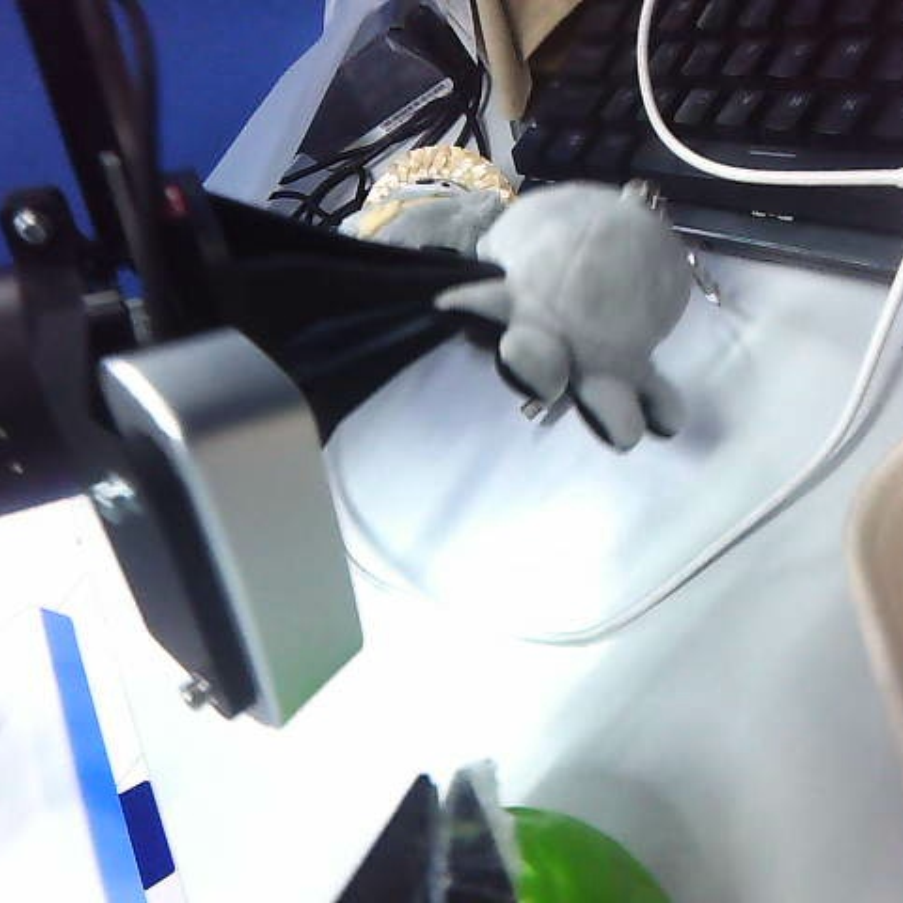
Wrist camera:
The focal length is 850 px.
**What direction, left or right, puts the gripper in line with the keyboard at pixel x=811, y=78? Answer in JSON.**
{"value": "right"}

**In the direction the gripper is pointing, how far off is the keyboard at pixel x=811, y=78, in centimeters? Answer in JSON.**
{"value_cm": 22.8}

